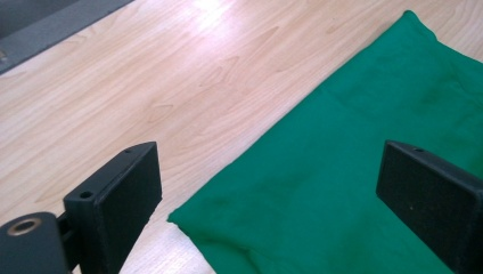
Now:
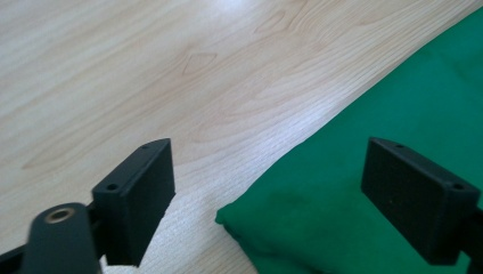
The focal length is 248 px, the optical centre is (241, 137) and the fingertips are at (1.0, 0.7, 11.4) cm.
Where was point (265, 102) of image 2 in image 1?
[208, 136]
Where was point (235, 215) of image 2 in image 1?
[180, 215]
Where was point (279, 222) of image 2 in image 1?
[212, 217]
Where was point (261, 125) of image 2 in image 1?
[205, 153]
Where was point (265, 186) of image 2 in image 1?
[204, 195]
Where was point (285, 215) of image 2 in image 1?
[217, 212]
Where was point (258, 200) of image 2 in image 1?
[198, 204]
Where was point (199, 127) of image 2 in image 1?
[161, 159]
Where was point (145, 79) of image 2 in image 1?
[121, 128]
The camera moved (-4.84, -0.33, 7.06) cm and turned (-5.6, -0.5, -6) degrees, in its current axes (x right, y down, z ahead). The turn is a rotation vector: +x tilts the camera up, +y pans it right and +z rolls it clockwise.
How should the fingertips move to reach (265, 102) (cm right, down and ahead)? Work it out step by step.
In image 1: (208, 136)
Lens distortion: small
With the camera's turn undone = (208, 136) rotated by (5.6, 0.5, 6) degrees = (212, 108)
Shift in x = 212 − 265 = -53 px
Pixels from centre = 212 − 241 = -29 px
Depth = (focal length × move right − pixels from centre × move ahead) ÷ shift = (248 × (-4.84) − (-29) × 7.06) ÷ (-53) = (-1200.32 − (-204.74)) ÷ (-53) = -995.58 ÷ (-53) = 18.8 cm
Right of the camera = (x − centre x) × depth ÷ focal length = (265 − 241) × 18.8 ÷ 248 = 1.8 cm
Down from the camera = (y − centre y) × depth ÷ focal length = (102 − 137) × 18.8 ÷ 248 = -2.7 cm
Offset = (right, down, depth) − fingertips = (1.8, -2.7, 18.8) − (1.0, 0.7, 11.4) = (0.8, -3.4, 7.4) cm
Between the fingers? no
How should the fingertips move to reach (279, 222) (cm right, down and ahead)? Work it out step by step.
In image 1: (212, 217)
Lens distortion: small
With the camera's turn undone = (212, 217) rotated by (5.6, 0.5, 6) degrees = (208, 188)
Shift in x = 208 − 279 = -71 px
Pixels from centre = 208 − 241 = -33 px
Depth = (focal length × move right − pixels from centre × move ahead) ÷ shift = (248 × (-4.84) − (-33) × 7.06) ÷ (-71) = (-1200.32 − (-232.98)) ÷ (-71) = -967.34 ÷ (-71) = 13.6 cm
Right of the camera = (x − centre x) × depth ÷ focal length = (279 − 241) × 13.6 ÷ 248 = 2.1 cm
Down from the camera = (y − centre y) × depth ÷ focal length = (222 − 137) × 13.6 ÷ 248 = 4.7 cm
Offset = (right, down, depth) − fingertips = (2.1, 4.7, 13.6) − (1.0, 0.7, 11.4) = (1.1, 4.0, 2.2) cm
Between the fingers? no
